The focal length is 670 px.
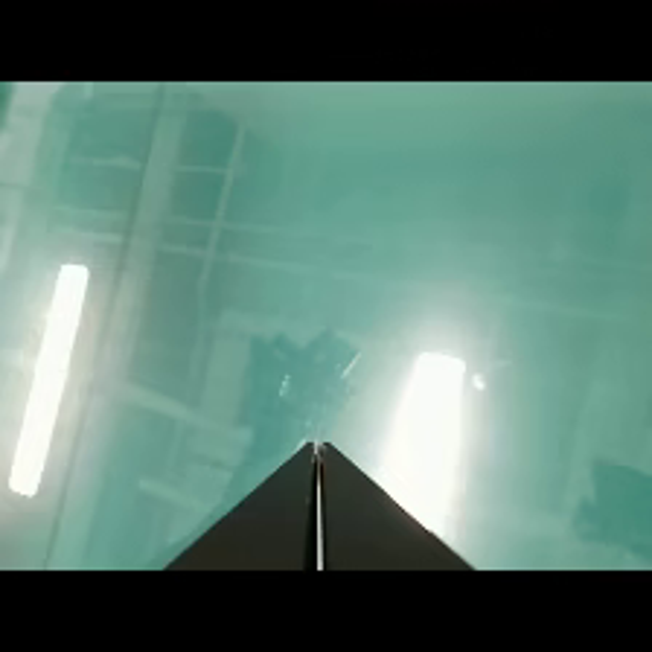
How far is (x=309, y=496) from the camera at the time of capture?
5.35 inches

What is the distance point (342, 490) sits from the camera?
134 millimetres

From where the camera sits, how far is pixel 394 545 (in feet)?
0.36

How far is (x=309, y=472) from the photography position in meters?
0.15

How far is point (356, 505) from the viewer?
4.98 inches

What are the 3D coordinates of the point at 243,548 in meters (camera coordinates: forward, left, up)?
(0.110, 0.007, -0.031)

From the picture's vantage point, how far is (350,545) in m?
0.11

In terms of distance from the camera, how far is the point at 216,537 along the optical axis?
115 millimetres

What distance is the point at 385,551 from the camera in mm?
107

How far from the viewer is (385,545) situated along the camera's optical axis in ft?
0.36
